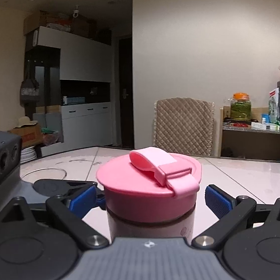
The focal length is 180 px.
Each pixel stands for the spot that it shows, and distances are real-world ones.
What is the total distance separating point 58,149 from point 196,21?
7.180 feet

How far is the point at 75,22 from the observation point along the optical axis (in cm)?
224.3

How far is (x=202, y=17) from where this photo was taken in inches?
46.38

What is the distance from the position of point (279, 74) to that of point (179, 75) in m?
0.791

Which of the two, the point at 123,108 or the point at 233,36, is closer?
the point at 233,36

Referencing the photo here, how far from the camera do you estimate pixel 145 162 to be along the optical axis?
143 mm

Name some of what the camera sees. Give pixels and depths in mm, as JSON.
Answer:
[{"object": "cap", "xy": [149, 192], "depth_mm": 121}, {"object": "pale tiled table", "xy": [236, 172], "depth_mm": 481}, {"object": "chair", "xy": [183, 127], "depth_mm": 1284}]

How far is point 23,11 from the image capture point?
5.678 feet

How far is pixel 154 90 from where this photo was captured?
1500mm

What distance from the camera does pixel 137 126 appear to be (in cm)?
164.0

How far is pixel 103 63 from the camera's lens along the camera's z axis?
118.40 inches

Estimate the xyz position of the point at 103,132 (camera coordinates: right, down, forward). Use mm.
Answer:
(-631, -135, 3185)

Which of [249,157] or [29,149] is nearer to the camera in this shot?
[249,157]

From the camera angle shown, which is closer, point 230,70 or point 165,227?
point 165,227

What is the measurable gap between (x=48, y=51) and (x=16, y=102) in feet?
2.635

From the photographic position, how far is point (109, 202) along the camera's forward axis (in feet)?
0.464

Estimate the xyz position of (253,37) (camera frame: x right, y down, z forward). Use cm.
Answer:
(83.4, -78.3, 103.9)

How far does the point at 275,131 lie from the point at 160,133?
79.0cm
